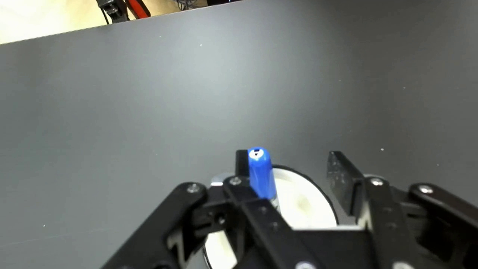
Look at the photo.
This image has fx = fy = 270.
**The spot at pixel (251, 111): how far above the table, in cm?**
0.0 cm

